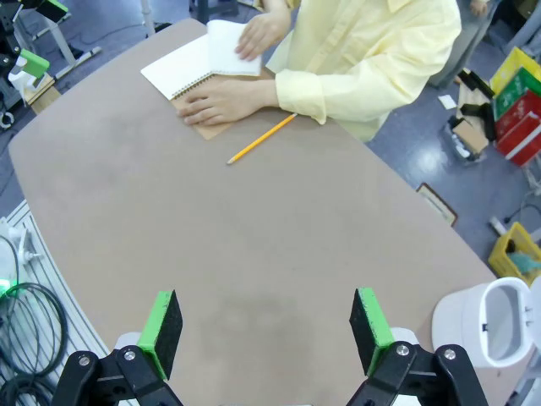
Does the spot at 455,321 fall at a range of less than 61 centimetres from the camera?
yes
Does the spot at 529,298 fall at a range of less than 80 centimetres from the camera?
yes
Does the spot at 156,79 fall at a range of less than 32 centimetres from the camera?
no
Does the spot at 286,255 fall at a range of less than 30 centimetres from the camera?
no
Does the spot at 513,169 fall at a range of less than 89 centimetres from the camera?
no
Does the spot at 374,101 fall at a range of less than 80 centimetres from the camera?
yes
